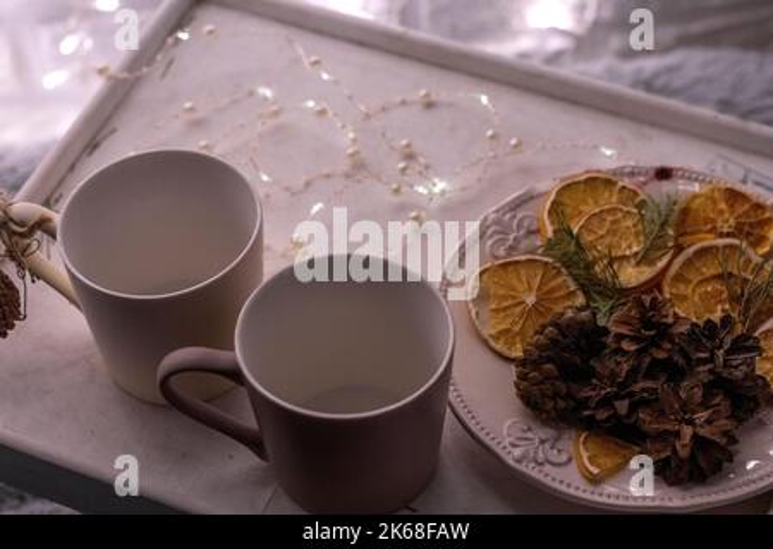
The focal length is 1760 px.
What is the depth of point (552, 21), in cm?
113.2
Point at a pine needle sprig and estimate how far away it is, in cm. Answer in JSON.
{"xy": [586, 270], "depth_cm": 78.1}
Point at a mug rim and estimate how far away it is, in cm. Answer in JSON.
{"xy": [351, 414], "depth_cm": 72.2}
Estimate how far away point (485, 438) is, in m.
0.739
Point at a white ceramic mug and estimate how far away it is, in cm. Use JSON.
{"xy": [334, 386], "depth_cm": 76.7}
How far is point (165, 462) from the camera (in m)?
0.755
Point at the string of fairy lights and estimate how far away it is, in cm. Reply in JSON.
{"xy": [349, 127], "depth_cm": 89.0}
